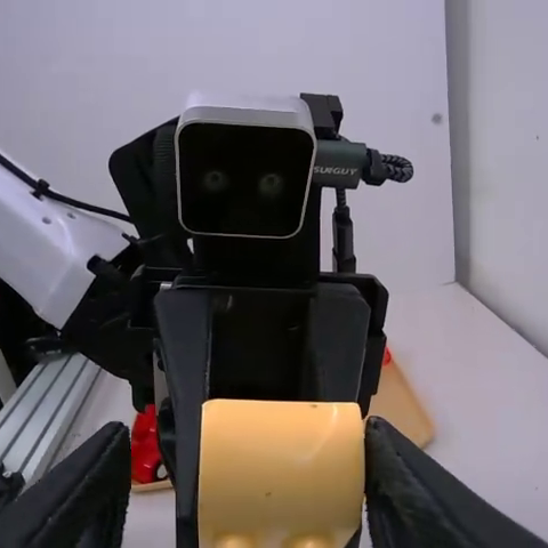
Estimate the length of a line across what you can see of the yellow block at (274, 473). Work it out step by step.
Actual size ≈ 3.2 cm
Edges: (199, 473), (364, 473)
Size in the image = 364 - 199 = 165 px
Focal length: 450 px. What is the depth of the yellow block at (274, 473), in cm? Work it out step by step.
Distance from the camera = focal length · actual size / size in the image = 450 · 3.2 / 165 = 8.7 cm
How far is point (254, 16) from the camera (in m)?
0.697
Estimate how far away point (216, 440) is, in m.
0.088
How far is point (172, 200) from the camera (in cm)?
22.9
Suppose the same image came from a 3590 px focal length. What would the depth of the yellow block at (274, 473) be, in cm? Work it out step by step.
Distance from the camera = focal length · actual size / size in the image = 3590 · 3.2 / 165 = 69.6 cm
